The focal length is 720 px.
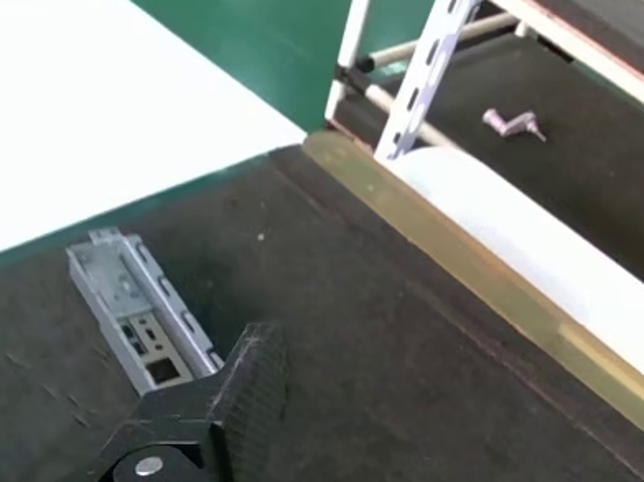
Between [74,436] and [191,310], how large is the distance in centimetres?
9.0

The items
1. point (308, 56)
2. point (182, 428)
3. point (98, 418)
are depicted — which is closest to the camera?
point (182, 428)

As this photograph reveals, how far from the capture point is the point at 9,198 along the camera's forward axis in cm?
47.2

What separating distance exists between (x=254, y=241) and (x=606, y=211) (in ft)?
3.159

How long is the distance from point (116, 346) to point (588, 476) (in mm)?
252

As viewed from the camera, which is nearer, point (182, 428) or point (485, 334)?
point (182, 428)

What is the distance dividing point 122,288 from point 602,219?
1.017m

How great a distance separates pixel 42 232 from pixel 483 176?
0.332m

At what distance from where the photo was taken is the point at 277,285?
423 millimetres

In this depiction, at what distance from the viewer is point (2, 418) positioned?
13.20 inches

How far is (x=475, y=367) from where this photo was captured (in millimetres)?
403

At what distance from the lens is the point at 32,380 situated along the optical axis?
13.82 inches

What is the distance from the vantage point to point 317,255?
1.462 feet

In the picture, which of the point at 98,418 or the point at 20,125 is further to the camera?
the point at 20,125

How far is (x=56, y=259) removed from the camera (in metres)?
0.406

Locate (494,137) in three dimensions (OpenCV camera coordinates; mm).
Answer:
(319, -192, 1306)

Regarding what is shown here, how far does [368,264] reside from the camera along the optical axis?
0.448 m

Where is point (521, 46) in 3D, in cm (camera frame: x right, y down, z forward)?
(45.4, -44.4, 161.9)

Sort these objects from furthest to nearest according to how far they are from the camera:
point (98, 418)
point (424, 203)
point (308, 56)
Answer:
point (308, 56), point (424, 203), point (98, 418)

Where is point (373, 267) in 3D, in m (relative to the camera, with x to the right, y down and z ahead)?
(0.033, 0.017, 0.447)

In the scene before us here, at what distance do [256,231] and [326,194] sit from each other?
0.057 m

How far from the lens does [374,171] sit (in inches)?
19.91
